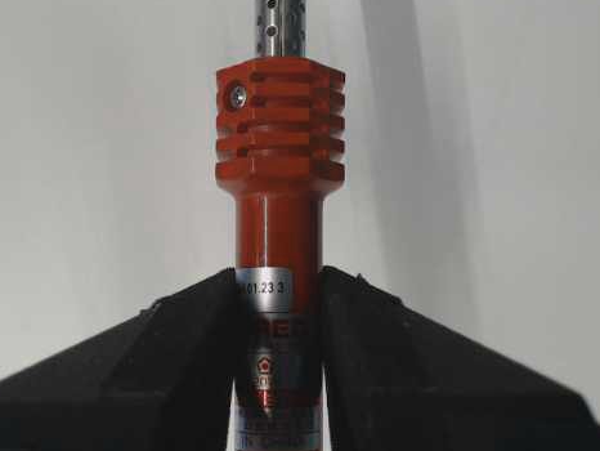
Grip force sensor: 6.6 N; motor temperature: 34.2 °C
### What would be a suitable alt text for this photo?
A red-orange soldering iron stands upright between two black gripper fingers against a pale grey background.

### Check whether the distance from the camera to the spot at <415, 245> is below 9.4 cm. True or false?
false

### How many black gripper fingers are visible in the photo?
Two fingers

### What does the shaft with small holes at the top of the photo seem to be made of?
It seems to be made of shiny metal.

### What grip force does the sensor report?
The sensor reports a grip force of 6.6 N.

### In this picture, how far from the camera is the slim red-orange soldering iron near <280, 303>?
Somewhere near 15.2 cm.

